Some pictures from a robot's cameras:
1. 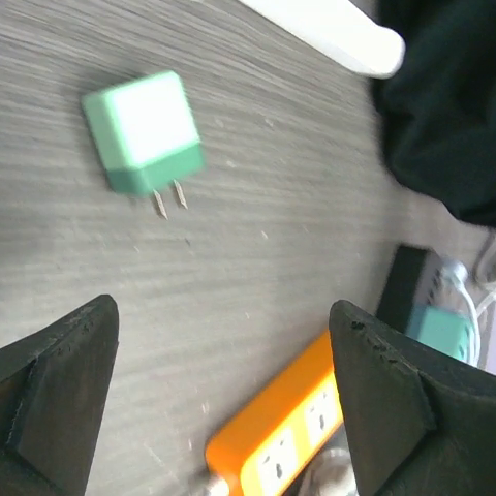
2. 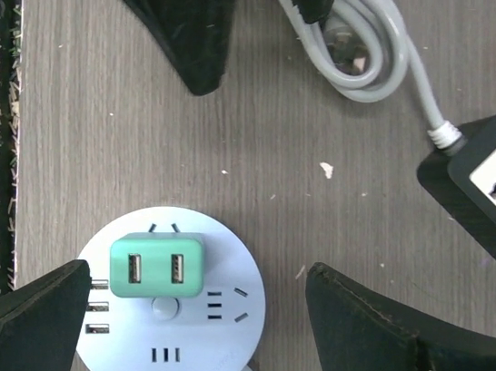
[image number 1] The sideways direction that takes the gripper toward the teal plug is left.
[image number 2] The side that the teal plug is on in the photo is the left.
